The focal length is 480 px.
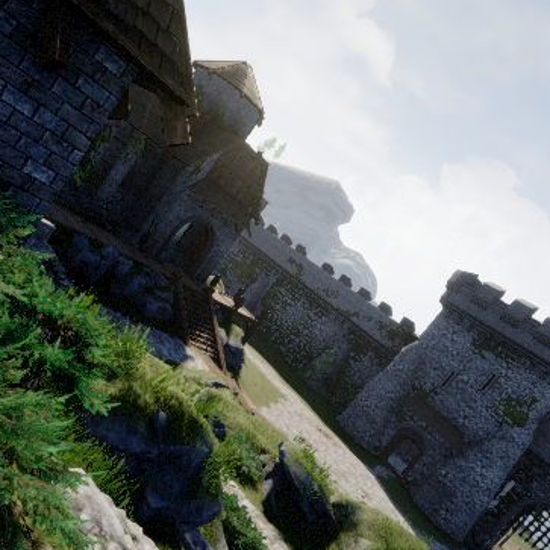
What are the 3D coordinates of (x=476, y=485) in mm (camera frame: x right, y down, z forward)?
(14214, 15334, 38375)

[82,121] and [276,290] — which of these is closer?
[82,121]

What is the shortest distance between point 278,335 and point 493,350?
22.1 metres

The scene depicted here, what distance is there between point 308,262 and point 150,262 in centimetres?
3117

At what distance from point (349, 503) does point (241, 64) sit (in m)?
27.9

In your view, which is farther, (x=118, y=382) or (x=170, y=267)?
(x=170, y=267)

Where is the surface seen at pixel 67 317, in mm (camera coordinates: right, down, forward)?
(-2183, 447, 4794)

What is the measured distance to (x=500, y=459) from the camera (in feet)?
127

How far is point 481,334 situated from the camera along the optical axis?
42352 mm

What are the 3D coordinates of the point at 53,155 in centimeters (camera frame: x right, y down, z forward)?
(-258, -139, 528)

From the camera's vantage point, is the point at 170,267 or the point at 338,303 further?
the point at 338,303

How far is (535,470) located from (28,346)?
44.4m

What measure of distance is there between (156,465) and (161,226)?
2269 centimetres

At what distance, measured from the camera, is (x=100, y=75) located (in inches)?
204

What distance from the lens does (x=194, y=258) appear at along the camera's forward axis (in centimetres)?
3220

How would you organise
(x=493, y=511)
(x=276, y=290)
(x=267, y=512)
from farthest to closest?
1. (x=276, y=290)
2. (x=493, y=511)
3. (x=267, y=512)

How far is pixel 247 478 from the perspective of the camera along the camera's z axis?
1627cm

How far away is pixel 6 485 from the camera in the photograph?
2.44m

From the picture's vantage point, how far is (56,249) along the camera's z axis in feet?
69.3

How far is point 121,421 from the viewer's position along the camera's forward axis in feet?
22.9

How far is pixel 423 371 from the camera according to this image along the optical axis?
43627 millimetres

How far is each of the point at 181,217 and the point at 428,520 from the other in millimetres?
28363

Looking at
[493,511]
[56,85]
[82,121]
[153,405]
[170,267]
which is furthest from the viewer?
[493,511]
